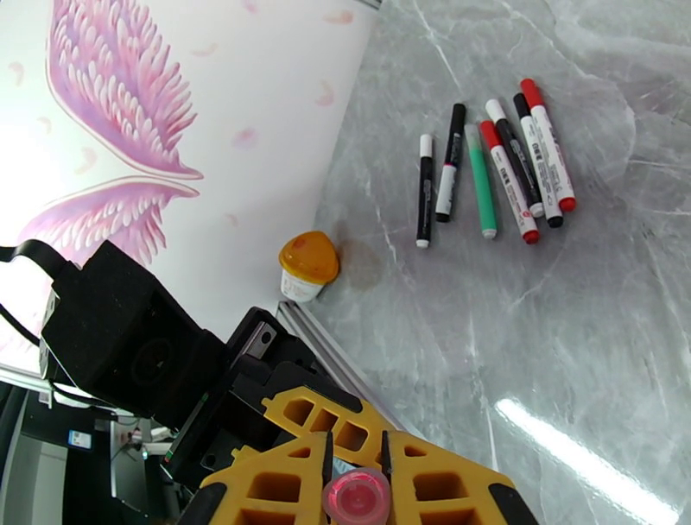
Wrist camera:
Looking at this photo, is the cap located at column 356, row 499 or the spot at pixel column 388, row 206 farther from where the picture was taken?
It would be the spot at pixel column 388, row 206.
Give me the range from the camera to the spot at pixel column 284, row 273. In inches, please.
That's 22.9 inches.
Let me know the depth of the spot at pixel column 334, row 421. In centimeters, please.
Roughly 13.5 centimeters.
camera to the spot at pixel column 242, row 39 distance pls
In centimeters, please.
It's about 59.4 centimeters away.
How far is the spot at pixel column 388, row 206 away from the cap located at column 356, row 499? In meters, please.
The distance is about 0.467 meters.
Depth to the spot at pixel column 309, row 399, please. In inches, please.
About 5.3 inches from the camera.
